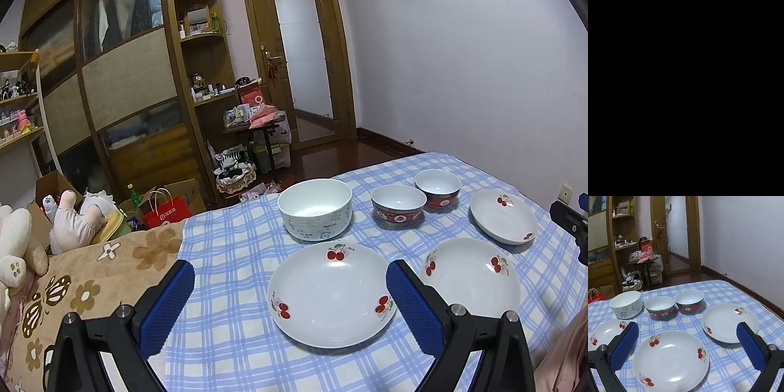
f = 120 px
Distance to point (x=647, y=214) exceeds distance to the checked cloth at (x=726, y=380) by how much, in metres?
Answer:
1.41 m.
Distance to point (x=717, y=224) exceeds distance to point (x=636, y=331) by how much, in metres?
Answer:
1.49 m.
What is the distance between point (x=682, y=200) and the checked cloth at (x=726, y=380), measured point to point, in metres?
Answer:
2.49 m.
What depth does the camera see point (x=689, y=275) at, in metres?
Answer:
2.19 m.
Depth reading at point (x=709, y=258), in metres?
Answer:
2.13 m.
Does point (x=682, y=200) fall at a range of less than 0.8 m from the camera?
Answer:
No.
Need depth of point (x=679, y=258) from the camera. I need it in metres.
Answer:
2.24 m.
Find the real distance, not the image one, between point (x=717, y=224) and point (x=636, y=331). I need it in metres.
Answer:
1.97 m.
